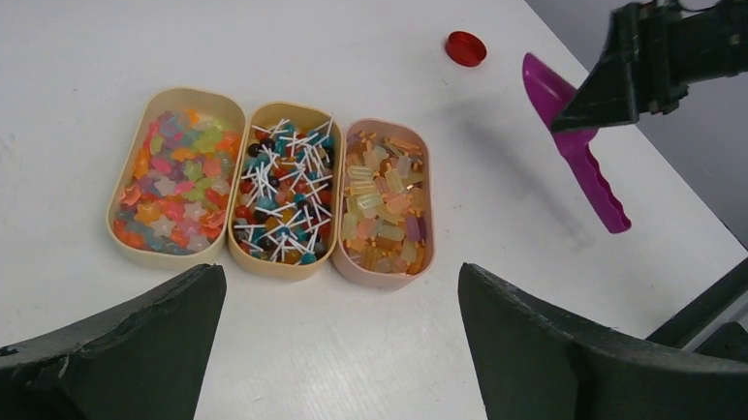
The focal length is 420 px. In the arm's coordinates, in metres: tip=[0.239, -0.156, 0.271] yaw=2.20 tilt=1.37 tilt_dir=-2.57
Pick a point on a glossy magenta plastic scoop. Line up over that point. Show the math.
Glossy magenta plastic scoop: at (549, 91)
Spot straight below the gripper: (259, 374)
Offset right in the picture: about 0.257 m
Offset up in the picture: about 0.269 m
Picture right, in the arm's axes = (cos(yaw), sin(yaw)) = (cos(2.20), sin(2.20)) = (-0.589, 0.808)
Picture up, in the arm's axes = (-sin(yaw), cos(yaw)) = (-0.808, -0.589)
Move = offset right * picture right + offset up * picture up = 0.257 * (-0.589, 0.808) + 0.269 * (-0.808, -0.589) = (-0.369, 0.049) m
Target = tip + move = (0.239, -0.156) + (-0.369, 0.049) = (-0.130, -0.107) m
Length of the move = sqrt((-0.369)^2 + 0.049^2) = 0.372 m
Lined up before the move (within 0.02 m)? 0.372 >= 0.02, so no
